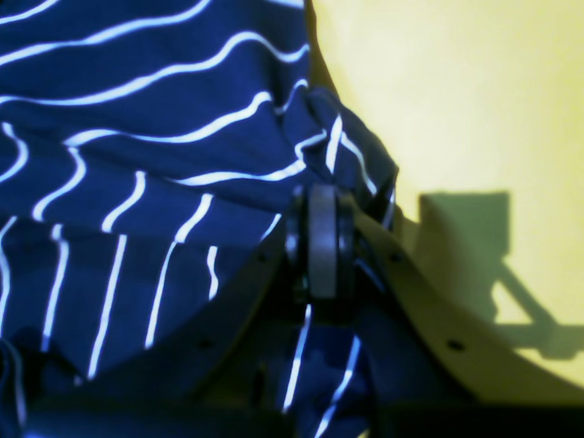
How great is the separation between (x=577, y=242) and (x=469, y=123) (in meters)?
0.082

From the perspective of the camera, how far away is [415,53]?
159mm

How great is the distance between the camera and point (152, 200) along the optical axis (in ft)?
0.514

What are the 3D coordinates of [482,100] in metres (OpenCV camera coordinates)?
(0.094, -0.059, 0.156)

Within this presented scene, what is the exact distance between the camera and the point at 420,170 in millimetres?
162

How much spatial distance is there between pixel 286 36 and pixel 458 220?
12.0 cm

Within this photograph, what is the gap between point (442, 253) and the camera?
0.536ft

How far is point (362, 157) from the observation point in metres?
0.141

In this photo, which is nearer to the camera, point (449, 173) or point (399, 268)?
point (399, 268)

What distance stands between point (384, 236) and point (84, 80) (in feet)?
0.504

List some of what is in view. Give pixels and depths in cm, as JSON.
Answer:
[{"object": "yellow cloth", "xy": [514, 90], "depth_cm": 15.4}]

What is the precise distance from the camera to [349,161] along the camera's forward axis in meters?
0.139

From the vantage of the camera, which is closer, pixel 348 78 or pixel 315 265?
pixel 315 265

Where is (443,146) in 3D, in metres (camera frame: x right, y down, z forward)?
(0.076, -0.036, 0.160)

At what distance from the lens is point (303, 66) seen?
0.499 ft

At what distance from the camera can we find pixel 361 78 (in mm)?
164
